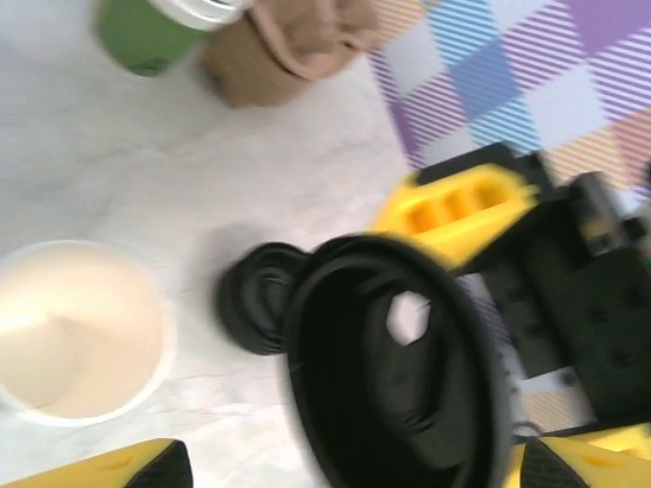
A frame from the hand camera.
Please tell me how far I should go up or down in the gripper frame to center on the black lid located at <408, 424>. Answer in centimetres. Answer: The gripper should go 2.4 cm down.
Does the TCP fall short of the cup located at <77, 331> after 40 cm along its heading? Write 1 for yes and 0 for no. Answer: 0
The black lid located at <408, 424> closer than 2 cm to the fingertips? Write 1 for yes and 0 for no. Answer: 0
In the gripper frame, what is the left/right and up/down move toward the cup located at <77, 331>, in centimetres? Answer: You'd move 18.7 cm to the left and 9.4 cm down.
